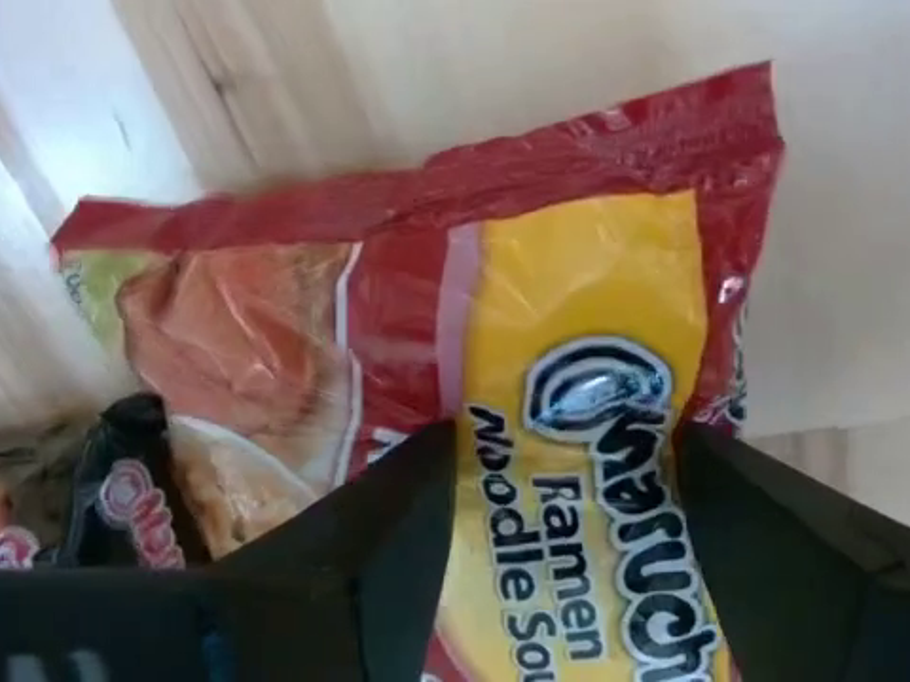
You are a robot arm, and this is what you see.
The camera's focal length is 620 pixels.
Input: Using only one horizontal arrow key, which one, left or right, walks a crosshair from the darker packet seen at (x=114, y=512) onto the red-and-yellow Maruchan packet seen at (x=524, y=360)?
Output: Right
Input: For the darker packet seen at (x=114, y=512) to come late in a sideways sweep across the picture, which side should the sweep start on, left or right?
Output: Right
